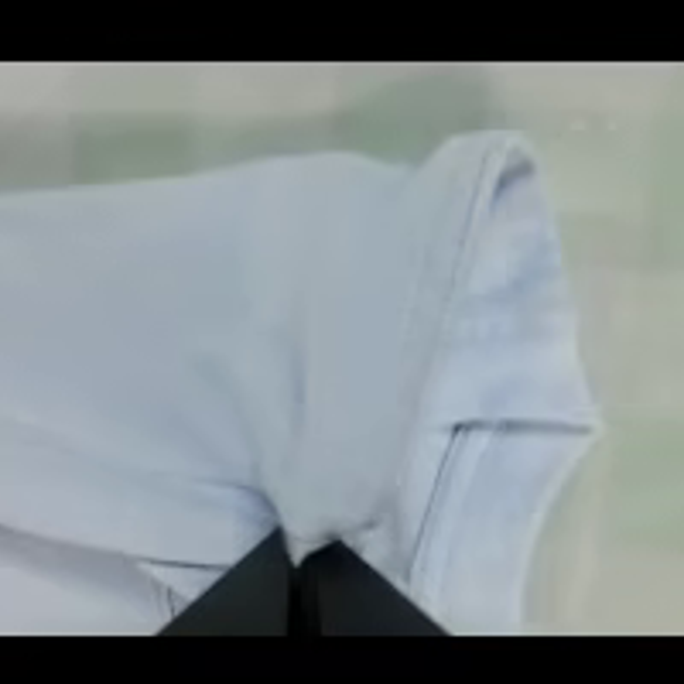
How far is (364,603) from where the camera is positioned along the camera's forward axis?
5.57 inches

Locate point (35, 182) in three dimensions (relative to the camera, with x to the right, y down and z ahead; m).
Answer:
(-0.095, -0.049, 0.241)

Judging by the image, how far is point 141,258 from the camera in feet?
0.732

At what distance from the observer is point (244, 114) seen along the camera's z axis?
228 mm

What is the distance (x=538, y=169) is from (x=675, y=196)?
0.035m

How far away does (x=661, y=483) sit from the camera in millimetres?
229

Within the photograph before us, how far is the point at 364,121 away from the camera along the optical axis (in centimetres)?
22.3

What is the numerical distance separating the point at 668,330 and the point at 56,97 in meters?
0.188

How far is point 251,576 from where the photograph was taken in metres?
0.153

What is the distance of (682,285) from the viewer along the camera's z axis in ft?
0.713

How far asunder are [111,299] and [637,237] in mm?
145

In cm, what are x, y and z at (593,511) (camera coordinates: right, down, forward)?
(7.4, 5.0, 23.5)

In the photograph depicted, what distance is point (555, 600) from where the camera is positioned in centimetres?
24.1

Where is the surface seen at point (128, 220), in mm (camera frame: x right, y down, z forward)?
(-61, -35, 224)

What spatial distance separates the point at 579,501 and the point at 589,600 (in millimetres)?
32

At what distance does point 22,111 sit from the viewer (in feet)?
0.780

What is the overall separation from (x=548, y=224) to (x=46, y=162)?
15.0cm

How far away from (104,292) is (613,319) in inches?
5.66
